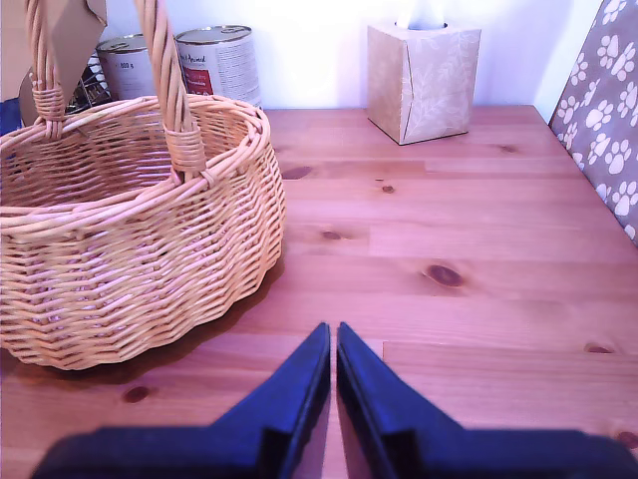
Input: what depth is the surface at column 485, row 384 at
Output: Estimated at 269 mm.
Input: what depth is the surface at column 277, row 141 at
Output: Estimated at 591 mm.
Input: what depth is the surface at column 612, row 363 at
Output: Estimated at 276 mm.
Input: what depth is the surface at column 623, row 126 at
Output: Estimated at 422 mm.
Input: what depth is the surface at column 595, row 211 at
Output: Estimated at 413 mm.
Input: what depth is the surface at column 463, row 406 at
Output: Estimated at 258 mm.
